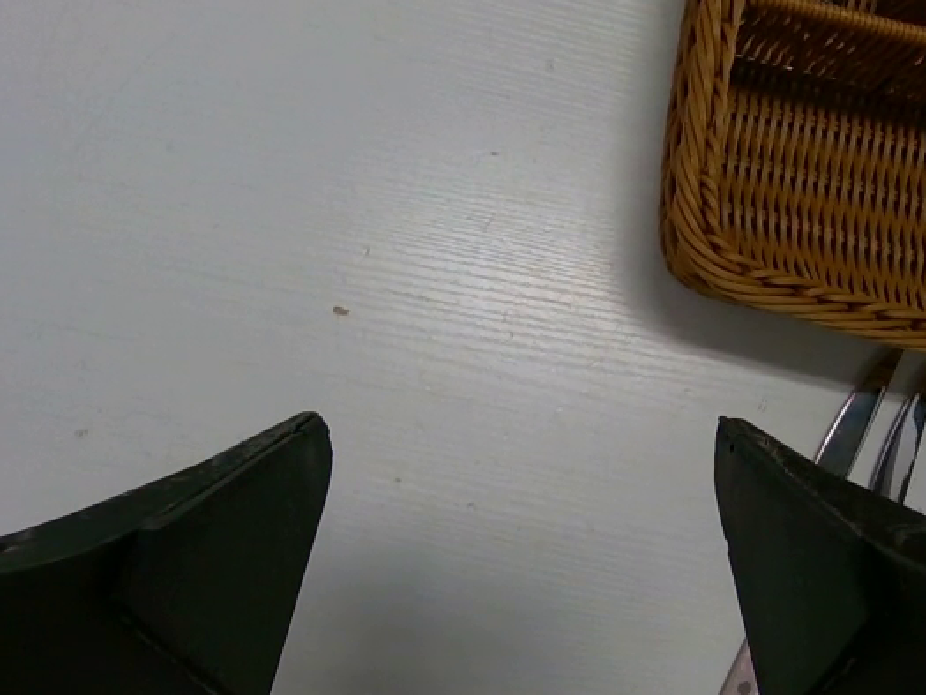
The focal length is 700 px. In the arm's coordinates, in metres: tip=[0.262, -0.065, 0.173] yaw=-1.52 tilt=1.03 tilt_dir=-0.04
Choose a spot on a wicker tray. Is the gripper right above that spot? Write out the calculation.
Wicker tray: at (893, 164)
Spot straight below the gripper: (481, 438)
Offset right in the picture ≈ 0.199 m
Offset up in the picture ≈ 0.133 m
Picture right, in the arm's axes = (cos(yaw), sin(yaw)) = (cos(-1.52), sin(-1.52)) = (0.051, -0.999)
Picture up, in the arm's axes = (-sin(yaw), cos(yaw)) = (0.999, 0.051)
Move = offset right · picture right + offset up · picture up = 0.199 · (0.051, -0.999) + 0.133 · (0.999, 0.051) = (0.143, -0.192) m
New position = tip + move = (0.262, -0.065) + (0.143, -0.192) = (0.405, -0.257) m
Distance to move = √(0.143² + (-0.192)²) = 0.239 m
Lined up (within 0.02 m)? 0.239 ≥ 0.02, so no
